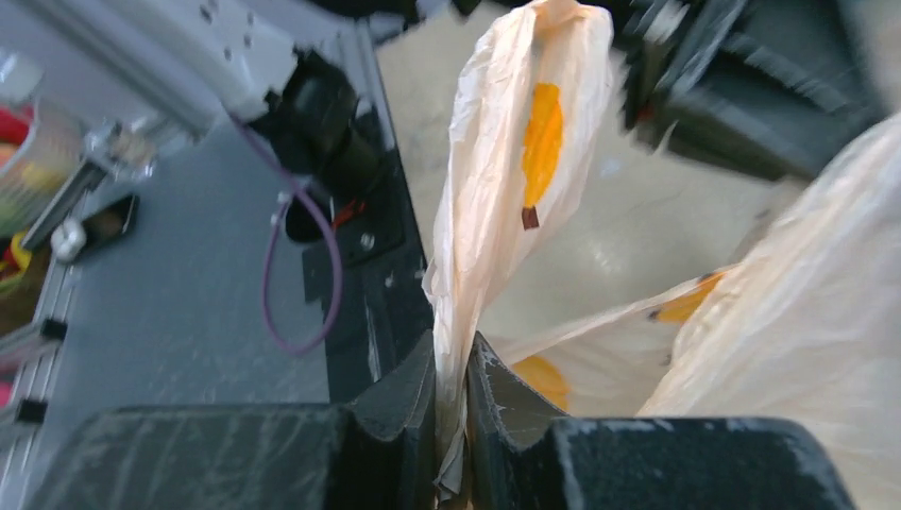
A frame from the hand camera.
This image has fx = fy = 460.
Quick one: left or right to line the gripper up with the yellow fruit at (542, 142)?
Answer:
right
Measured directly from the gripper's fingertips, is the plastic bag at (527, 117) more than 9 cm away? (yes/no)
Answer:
no
